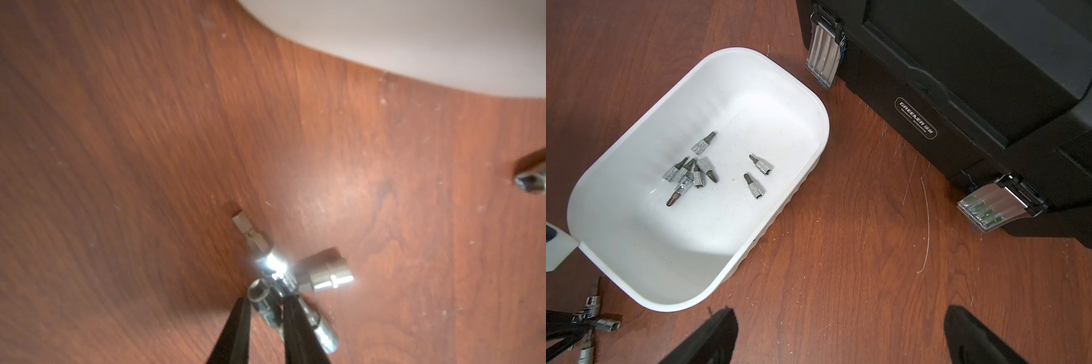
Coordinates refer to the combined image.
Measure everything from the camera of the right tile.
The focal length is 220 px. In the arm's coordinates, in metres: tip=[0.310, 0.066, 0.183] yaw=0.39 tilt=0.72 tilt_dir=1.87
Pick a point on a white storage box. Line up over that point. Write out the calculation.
White storage box: at (741, 103)
Spot straight below the gripper: (832, 280)
Gap right in the image: about -0.128 m
Gap up in the image: about 0.213 m
Image right, in the arm's axes = (cos(yaw), sin(yaw)) = (cos(0.39), sin(0.39)) = (0.925, 0.380)
Image up, in the arm's axes = (-sin(yaw), cos(yaw)) = (-0.380, 0.925)
Move = gap right * image right + gap up * image up = -0.128 * (0.925, 0.380) + 0.213 * (-0.380, 0.925) = (-0.199, 0.148) m
Goal = tip + move = (0.310, 0.066) + (-0.199, 0.148) = (0.111, 0.214) m
Distance to move = sqrt((-0.199)^2 + 0.148^2) = 0.248 m
Lined up before moving (within 0.02 m)? 0.248 >= 0.02, so no
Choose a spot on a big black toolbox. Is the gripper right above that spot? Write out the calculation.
Big black toolbox: at (982, 103)
Spot straight below the gripper: (832, 280)
Gap right in the image: about 0.114 m
Gap up in the image: about 0.139 m
Image right, in the arm's axes = (cos(yaw), sin(yaw)) = (cos(0.39), sin(0.39)) = (0.925, 0.380)
Image up, in the arm's axes = (-sin(yaw), cos(yaw)) = (-0.380, 0.925)
Move = gap right * image right + gap up * image up = 0.114 * (0.925, 0.380) + 0.139 * (-0.380, 0.925) = (0.053, 0.172) m
Goal = tip + move = (0.310, 0.066) + (0.053, 0.172) = (0.363, 0.238) m
Distance to move = sqrt(0.053^2 + 0.172^2) = 0.180 m
Lined up (within 0.02 m)? 0.180 >= 0.02, so no
